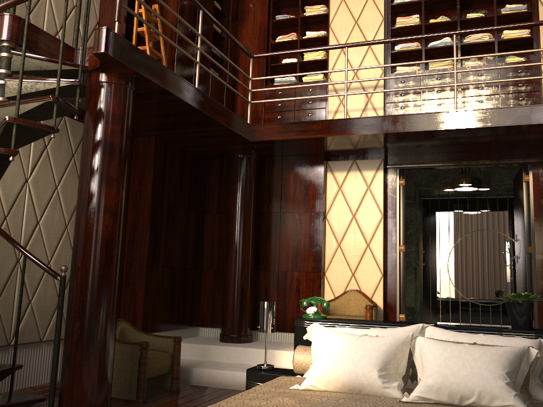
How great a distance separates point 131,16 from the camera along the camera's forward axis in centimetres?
533

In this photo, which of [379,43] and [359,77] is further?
[359,77]

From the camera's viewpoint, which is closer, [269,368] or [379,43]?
[269,368]

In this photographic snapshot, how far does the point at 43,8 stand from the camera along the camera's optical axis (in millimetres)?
4323

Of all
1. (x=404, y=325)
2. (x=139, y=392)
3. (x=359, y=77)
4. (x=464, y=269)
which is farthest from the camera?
(x=464, y=269)

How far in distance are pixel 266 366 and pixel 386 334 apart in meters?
0.76

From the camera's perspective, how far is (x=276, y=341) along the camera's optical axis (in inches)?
224

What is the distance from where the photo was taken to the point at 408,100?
5665 mm

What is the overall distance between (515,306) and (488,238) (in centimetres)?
413

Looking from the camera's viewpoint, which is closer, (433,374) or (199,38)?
(433,374)

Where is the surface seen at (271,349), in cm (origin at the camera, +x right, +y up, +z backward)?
(0, -131, -502)

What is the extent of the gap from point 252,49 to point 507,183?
3465mm

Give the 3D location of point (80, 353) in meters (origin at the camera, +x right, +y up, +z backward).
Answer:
(-1.15, -0.90, -3.42)

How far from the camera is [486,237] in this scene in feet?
22.8

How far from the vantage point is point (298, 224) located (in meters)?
5.75

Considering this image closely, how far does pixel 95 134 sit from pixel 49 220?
3.59ft

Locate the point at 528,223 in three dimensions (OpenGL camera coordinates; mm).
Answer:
(2425, -193, -5197)

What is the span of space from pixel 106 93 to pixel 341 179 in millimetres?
2799

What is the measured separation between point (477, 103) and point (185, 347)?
12.1 ft

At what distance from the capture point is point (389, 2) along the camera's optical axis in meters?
5.95

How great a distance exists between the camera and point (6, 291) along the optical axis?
13.0 feet

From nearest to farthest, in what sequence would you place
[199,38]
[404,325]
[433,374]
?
[433,374] → [404,325] → [199,38]

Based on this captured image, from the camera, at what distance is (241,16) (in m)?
6.53
